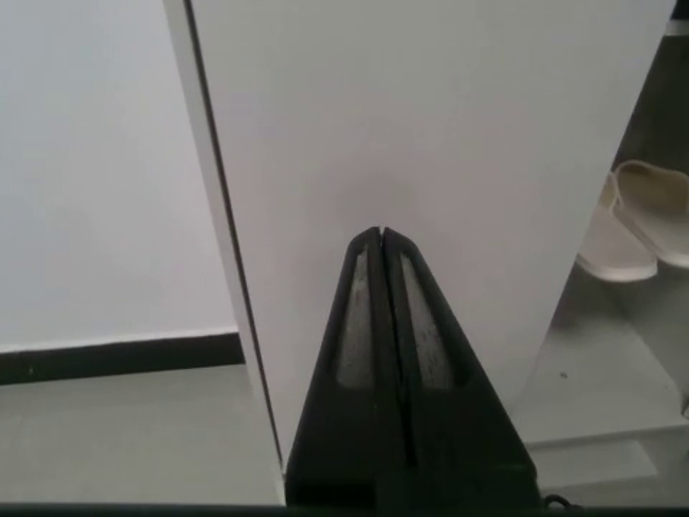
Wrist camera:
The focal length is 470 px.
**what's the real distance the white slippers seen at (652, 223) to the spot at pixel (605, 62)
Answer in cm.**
26.6 cm.

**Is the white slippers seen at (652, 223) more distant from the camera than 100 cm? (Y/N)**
N.

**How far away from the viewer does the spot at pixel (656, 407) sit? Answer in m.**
0.555 m.

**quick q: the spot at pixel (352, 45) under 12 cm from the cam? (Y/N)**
N.

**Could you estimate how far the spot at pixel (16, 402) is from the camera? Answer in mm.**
714 mm.

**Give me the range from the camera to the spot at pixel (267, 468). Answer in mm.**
644 mm.

